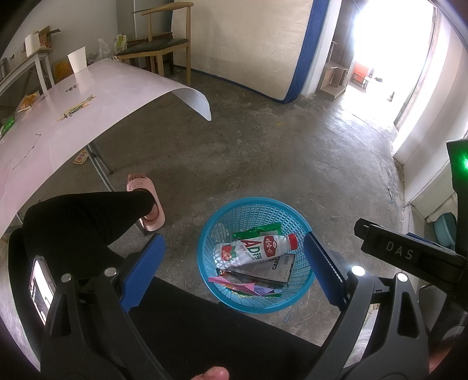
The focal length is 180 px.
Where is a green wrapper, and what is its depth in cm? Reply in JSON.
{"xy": [257, 229], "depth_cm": 44.4}
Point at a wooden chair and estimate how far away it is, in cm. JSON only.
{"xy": [158, 50], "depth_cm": 69.2}
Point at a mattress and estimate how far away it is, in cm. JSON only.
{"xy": [249, 44], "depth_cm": 94.8}
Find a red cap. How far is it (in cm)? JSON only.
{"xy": [292, 241], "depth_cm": 37.4}
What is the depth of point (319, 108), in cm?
118.0
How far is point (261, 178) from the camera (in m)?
0.71
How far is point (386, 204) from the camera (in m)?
0.69
